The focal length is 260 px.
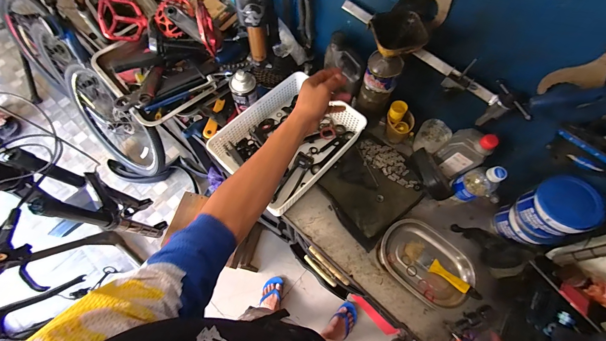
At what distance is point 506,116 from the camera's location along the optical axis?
1.696ft

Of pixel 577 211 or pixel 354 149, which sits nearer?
pixel 577 211

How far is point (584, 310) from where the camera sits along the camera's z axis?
1.742 ft

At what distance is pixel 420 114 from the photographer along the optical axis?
0.652 meters

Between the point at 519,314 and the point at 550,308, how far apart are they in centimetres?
5.9

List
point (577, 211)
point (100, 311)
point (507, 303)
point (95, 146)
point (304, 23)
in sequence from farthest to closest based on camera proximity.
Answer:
point (95, 146) > point (304, 23) > point (507, 303) > point (577, 211) > point (100, 311)

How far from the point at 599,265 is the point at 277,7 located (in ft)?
3.148

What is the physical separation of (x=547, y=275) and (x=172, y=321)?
2.425 ft

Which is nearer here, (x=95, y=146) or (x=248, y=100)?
(x=248, y=100)

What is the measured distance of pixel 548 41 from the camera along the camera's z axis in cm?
39.9

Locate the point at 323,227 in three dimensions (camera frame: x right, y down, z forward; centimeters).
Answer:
(5.1, 14.2, 64.9)

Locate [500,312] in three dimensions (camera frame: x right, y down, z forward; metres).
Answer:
(0.432, 0.311, 0.575)

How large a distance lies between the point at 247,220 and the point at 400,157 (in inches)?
18.11

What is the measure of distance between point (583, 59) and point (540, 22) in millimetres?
81

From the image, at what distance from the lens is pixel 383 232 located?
63.6 cm

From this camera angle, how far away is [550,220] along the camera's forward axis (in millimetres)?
503

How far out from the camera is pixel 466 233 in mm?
652

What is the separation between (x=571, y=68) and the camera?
0.400 m

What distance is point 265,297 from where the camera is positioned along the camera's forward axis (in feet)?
4.289

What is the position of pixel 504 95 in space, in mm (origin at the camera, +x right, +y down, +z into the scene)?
(373, -138, 485)

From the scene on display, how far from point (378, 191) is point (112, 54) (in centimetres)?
80.4

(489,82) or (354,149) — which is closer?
(489,82)

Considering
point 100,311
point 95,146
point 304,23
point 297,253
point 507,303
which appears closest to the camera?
point 100,311
